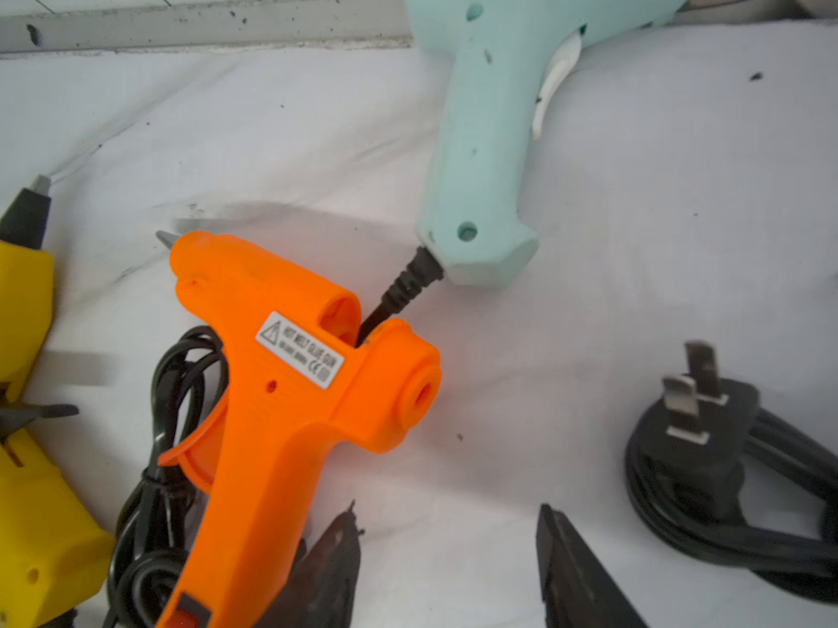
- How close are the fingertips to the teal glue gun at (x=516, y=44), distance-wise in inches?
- 5.1 inches
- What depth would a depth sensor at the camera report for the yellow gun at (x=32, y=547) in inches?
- 4.7 inches
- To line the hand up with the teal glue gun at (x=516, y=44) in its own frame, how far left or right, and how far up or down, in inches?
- Right: 0.7 inches, then up: 4.3 inches
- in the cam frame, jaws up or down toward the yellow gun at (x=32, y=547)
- Down
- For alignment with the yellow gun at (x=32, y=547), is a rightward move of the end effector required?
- Nope
